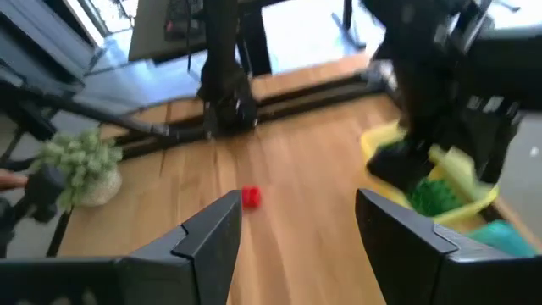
What depth does the camera see the point at (42,46) at? Tell me briefly.
237.6 centimetres.
What depth does the camera see the point at (403,163) at? Tell me briefly.
34.0 centimetres.
What depth does the camera see the point at (443,23) at? Tell me briefly.
24.5 centimetres.
What depth does the camera see the point at (160,207) at? Tell me briefly.
54.1 centimetres.
What depth does the camera see the point at (191,227) at? Tell me briefly.
7.3 centimetres.
What depth does the camera see the point at (504,24) at? Tell me briefly.
24.8 centimetres.
I want to know how far the point at (331,268) is from the camera. Tell me briefly.
Depth: 42.0 centimetres.
